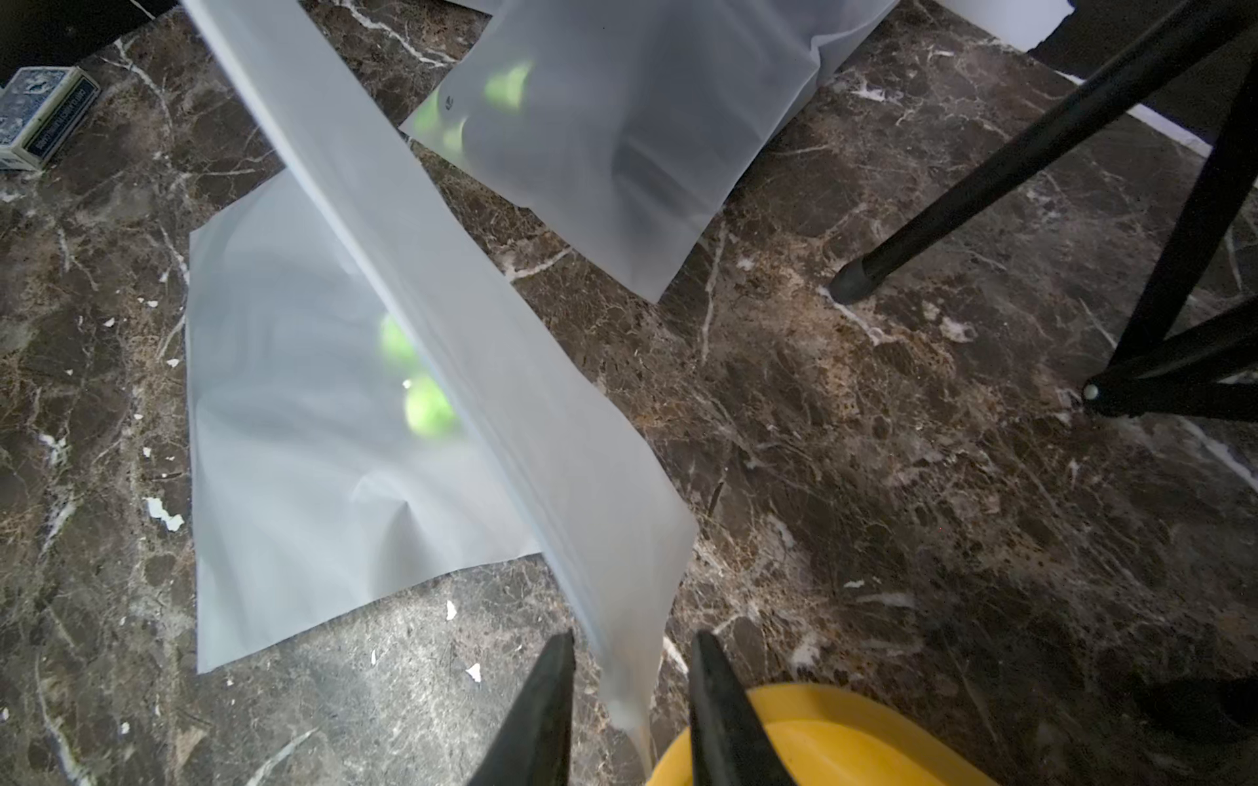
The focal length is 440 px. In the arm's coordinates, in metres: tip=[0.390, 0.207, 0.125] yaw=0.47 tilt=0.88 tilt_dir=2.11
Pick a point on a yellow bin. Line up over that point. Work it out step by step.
Yellow bin: pixel (849, 741)
Going straight down, the gripper lands at: (627, 653)
Gap right in the picture ≈ 0.058 m
Gap up in the picture ≈ -0.021 m
Picture right, in the arm's axes = (cos(yaw), sin(yaw)) = (cos(0.47), sin(0.47)) = (0.892, 0.453)
Picture up, in the arm's axes = (-sin(yaw), cos(yaw)) = (-0.453, 0.892)
Move = gap right × picture right + gap up × picture up = 0.058 × (0.892, 0.453) + (-0.021) × (-0.453, 0.892) = (0.061, 0.008) m
Target = tip + move = (0.390, 0.207) + (0.061, 0.008) = (0.451, 0.215) m
Distance to move = √(0.061² + 0.008²) = 0.062 m
Already lined up (within 0.02 m)? 0.062 ≥ 0.02, so no
